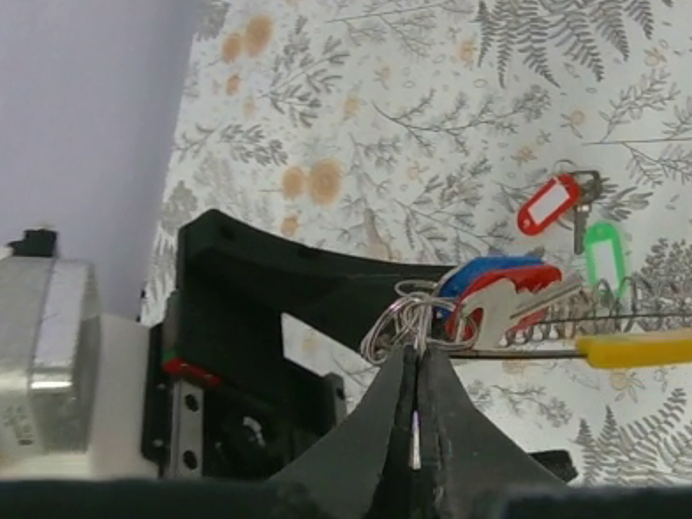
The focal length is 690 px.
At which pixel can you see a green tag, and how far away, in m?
(606,254), 0.403 m

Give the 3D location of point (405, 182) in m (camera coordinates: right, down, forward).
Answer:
(0.046, -0.058, 0.524)

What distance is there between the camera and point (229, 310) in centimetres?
25.4

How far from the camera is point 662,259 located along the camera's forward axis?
0.380 meters

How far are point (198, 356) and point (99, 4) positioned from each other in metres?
0.631

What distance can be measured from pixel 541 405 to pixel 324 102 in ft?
1.035

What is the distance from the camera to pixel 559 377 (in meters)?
0.420

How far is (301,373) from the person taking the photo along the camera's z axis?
0.950 feet

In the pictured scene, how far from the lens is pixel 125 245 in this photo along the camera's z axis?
821mm

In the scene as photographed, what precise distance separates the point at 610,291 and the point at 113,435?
11.64 inches

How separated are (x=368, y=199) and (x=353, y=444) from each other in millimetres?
464

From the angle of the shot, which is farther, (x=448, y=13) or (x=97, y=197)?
(x=97, y=197)

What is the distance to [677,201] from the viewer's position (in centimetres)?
37.7

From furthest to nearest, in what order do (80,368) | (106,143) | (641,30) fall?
1. (106,143)
2. (641,30)
3. (80,368)

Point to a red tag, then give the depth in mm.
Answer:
(550, 204), 432 mm

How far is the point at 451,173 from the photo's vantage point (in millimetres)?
494

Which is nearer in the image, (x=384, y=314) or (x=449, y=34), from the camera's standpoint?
(x=384, y=314)

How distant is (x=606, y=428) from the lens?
39.4cm

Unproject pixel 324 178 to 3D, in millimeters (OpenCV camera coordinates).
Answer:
(-16, -68, 587)
